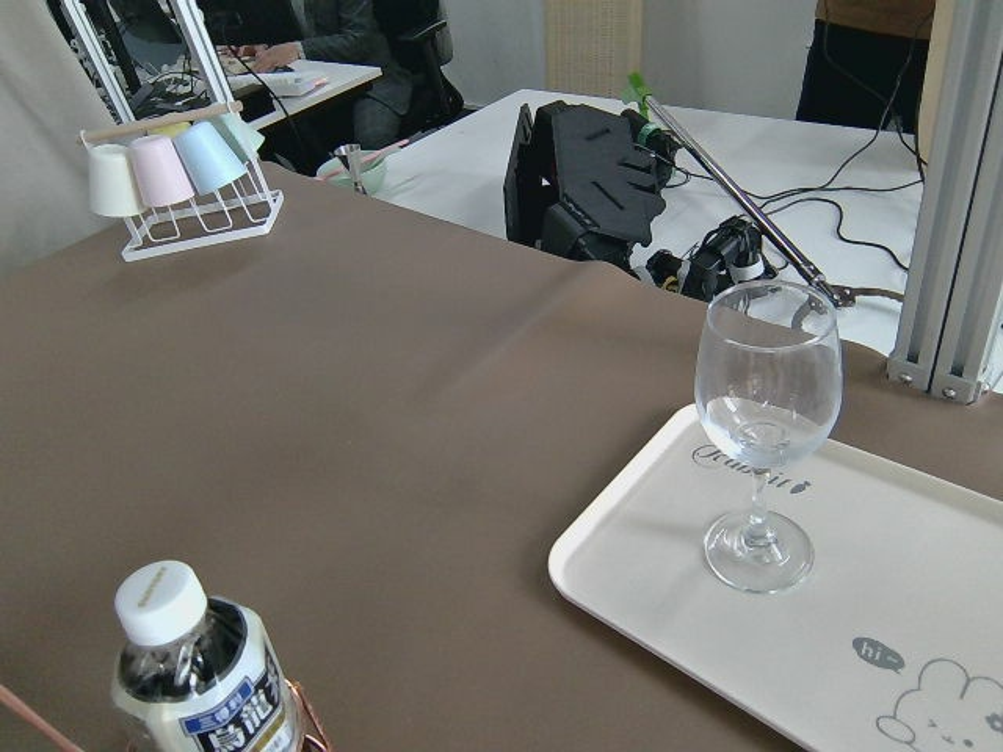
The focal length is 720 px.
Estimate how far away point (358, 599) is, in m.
0.526
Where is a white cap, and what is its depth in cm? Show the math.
Location: (162, 602)
Edge pixels: (143, 569), (178, 639)
Size in the image = sqrt((178 - 143)^2 + (639 - 569)^2) = 78 px
Physical size ≈ 3.2 cm
Distance = focal length * physical size / size in the image = 720 * 3.2 / 78 = 29.5 cm
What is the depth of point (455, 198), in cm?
130.3
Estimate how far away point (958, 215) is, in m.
0.488
